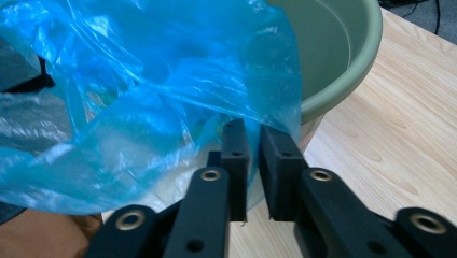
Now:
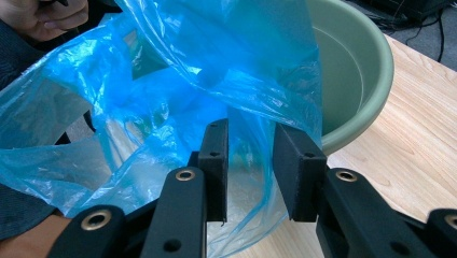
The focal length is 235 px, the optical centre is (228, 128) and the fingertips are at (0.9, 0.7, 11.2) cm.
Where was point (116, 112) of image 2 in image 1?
[77, 77]
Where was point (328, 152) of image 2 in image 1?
[309, 118]
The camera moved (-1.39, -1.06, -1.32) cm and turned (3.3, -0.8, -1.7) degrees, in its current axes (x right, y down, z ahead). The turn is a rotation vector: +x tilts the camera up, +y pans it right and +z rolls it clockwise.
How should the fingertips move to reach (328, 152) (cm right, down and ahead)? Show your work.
Same point in image 1: (309, 118)
Lens distortion: small
With the camera's turn undone = (309, 118) rotated by (-3.3, 0.8, 1.7) degrees = (313, 134)
Shift in y = 134 - 152 = -18 px
Pixels from centre = 134 - 128 = 6 px
Depth = (focal length * move down - pixels from centre * move ahead) / shift = (235 * (-1.06) - 6 * (-1.32)) / (-18) = (-249.1 - (-7.92)) / (-18) = -241.18 / (-18) = 13.4 cm
Right of the camera = (x - centre x) * depth / focal length = (328 - 228) * 13.4 / 235 = 5.7 cm
Down from the camera = (y - centre y) * depth / focal length = (152 - 128) * 13.4 / 235 = 1.4 cm
Offset = (right, down, depth) - fingertips = (5.7, 1.4, 13.4) - (0.9, 0.7, 11.2) = (4.8, 0.7, 2.2) cm
Would closing now pinch that exact spot? no
